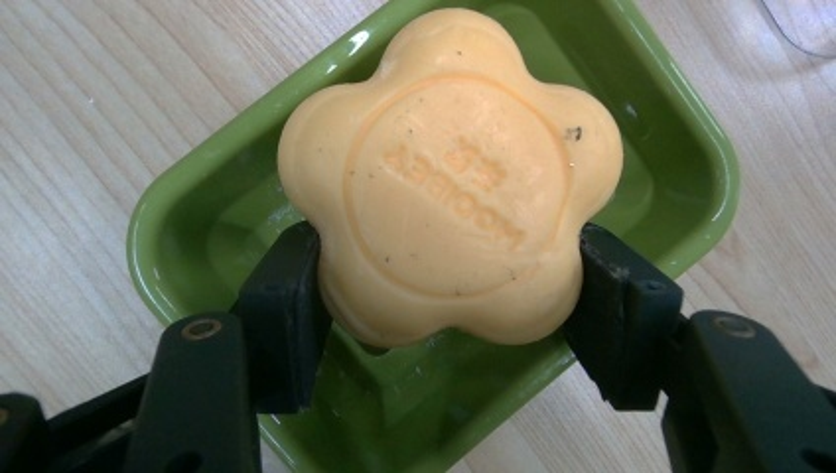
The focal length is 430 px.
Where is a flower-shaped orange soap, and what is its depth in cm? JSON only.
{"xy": [450, 158], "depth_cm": 6.6}
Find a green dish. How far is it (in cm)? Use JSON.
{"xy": [411, 403], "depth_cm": 11.8}
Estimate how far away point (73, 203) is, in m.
0.122
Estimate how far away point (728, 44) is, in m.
0.141
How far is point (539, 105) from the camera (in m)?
0.069
